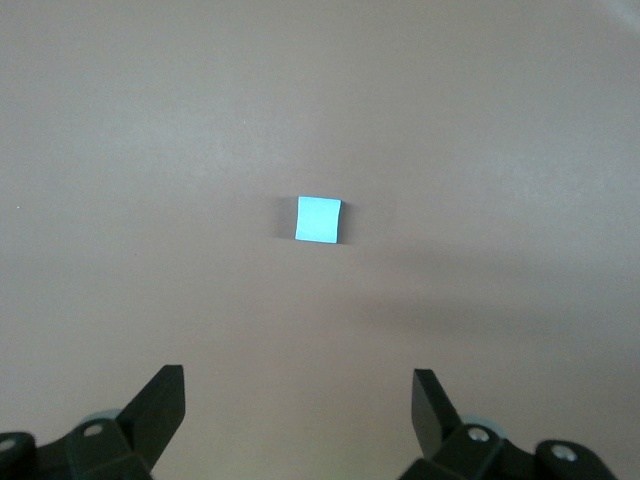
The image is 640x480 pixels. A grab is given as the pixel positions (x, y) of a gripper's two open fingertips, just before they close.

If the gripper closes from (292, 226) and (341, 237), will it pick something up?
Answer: Yes

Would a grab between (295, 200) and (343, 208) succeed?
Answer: Yes

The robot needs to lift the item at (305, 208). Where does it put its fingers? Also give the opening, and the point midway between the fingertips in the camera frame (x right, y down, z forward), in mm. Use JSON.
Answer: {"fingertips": [[291, 215], [344, 221]], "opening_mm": 79, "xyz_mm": [-8, -38, 578]}

